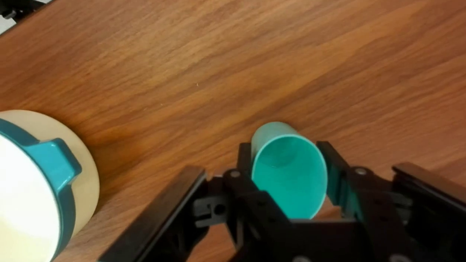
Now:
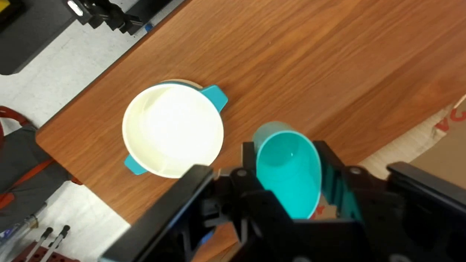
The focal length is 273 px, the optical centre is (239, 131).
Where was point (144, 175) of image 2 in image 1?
out of view
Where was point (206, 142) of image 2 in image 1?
hidden
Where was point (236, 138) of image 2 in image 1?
[127, 224]
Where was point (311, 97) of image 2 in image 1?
hidden
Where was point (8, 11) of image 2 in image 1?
out of view
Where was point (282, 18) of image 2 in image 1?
[224, 48]
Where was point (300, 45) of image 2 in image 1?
[250, 99]
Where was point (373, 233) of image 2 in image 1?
on the gripper
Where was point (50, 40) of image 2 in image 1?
out of view
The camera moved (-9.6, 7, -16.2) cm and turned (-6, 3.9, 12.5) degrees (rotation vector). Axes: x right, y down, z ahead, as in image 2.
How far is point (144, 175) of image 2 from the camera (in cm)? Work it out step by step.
Match in image 1: out of view, so can't triangulate
Depth by eye: about 42.4 cm
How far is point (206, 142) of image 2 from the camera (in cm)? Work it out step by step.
Match in image 1: hidden, so can't triangulate
Depth by eye: about 39.9 cm
